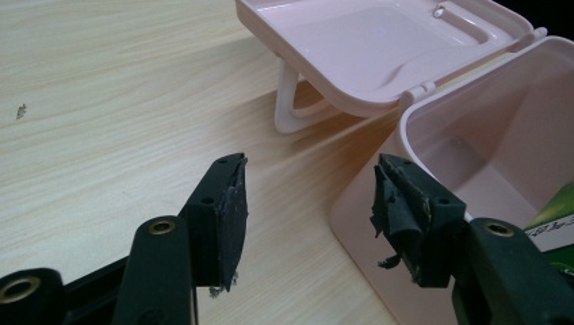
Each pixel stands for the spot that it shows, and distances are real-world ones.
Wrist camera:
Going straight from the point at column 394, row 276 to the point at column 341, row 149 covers 13.2 centimeters.
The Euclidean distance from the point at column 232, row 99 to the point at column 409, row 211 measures 24.3 centimeters.
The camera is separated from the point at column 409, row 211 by 8.3 centimeters.
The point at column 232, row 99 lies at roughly 29.5 centimeters from the camera.
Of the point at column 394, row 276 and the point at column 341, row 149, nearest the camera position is the point at column 394, row 276.
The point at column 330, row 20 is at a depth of 25.1 centimeters.
